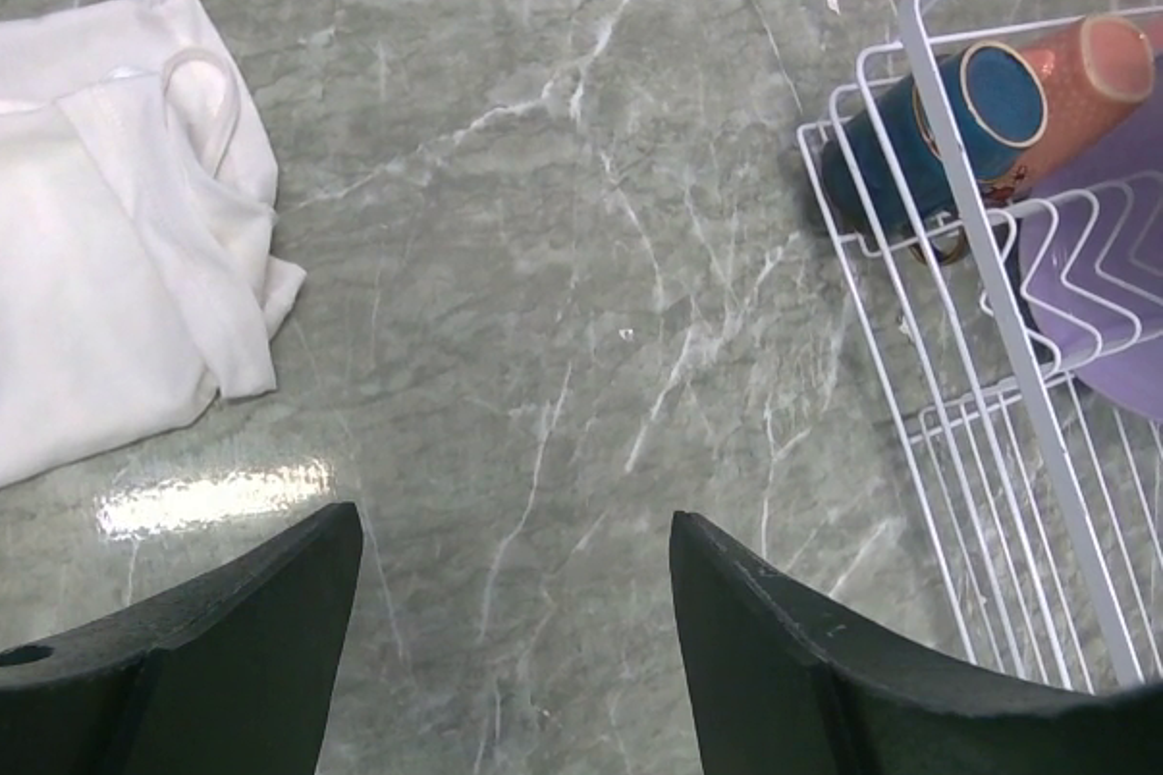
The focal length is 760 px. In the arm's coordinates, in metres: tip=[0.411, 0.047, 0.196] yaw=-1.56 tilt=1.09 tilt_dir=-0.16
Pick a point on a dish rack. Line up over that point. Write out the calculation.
Dish rack: pixel (1061, 473)
Where the gripper would land: (396, 551)
Error right in the image ~ 0.249 m
Error up in the image ~ 0.034 m
Image right, in the arm's axes = (cos(yaw), sin(yaw)) = (cos(-1.56), sin(-1.56)) = (0.011, -1.000)
Image up, in the arm's axes = (-sin(yaw), cos(yaw)) = (1.000, 0.011)
Move = error right * image right + error up * image up = 0.249 * (0.011, -1.000) + 0.034 * (1.000, 0.011) = (0.037, -0.249) m
Target = tip + move = (0.411, 0.047) + (0.037, -0.249) = (0.448, -0.202) m
Distance to move = sqrt(0.037**2 + (-0.249)**2) = 0.252 m
Lined up to begin with (within 0.02 m)? 0.252 >= 0.02, so no
